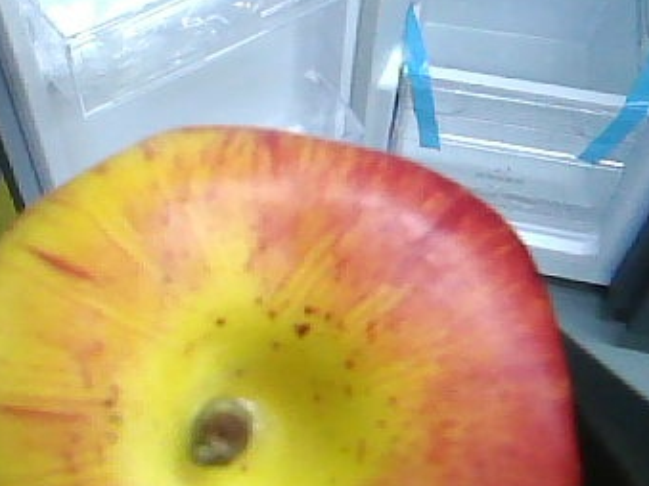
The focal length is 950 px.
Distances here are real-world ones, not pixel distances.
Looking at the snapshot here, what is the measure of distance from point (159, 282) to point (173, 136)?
0.063 ft

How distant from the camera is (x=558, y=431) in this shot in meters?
0.093

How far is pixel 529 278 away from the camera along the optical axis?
100mm

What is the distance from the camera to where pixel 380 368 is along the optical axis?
0.307 ft

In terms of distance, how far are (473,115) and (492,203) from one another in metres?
0.195

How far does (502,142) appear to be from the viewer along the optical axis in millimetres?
1208

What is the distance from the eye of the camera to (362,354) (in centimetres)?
9.4

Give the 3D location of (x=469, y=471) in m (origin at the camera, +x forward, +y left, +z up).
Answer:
(0.090, -0.013, -0.020)

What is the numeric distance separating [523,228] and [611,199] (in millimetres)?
130

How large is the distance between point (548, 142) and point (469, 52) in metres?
0.330

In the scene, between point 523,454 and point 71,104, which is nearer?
point 523,454

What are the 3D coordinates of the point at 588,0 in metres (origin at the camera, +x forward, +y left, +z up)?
(1.392, -0.387, 0.357)

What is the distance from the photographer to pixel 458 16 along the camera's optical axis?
1.469m

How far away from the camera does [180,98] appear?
2.675ft

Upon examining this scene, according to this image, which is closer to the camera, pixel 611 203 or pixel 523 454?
pixel 523 454

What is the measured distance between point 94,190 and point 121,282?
1.1cm

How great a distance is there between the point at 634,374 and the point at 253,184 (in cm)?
129.1

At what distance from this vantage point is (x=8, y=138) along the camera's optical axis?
2.433 feet

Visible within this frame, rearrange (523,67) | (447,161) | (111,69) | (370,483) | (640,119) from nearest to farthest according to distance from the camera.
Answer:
(370,483) → (111,69) → (640,119) → (447,161) → (523,67)

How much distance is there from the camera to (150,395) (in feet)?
0.296

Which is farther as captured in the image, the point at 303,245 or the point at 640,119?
the point at 640,119

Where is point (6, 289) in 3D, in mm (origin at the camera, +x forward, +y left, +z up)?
(92, 31, -5)

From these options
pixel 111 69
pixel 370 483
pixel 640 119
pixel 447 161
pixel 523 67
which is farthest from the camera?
pixel 523 67
